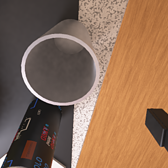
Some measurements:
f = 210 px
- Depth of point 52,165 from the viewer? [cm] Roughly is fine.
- about 38 cm
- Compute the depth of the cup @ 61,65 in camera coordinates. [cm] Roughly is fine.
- about 25 cm
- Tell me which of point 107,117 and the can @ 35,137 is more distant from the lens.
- point 107,117
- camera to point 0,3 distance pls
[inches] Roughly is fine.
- about 10 in
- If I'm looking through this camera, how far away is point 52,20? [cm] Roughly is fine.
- about 26 cm
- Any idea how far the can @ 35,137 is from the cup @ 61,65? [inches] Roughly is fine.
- about 4 in
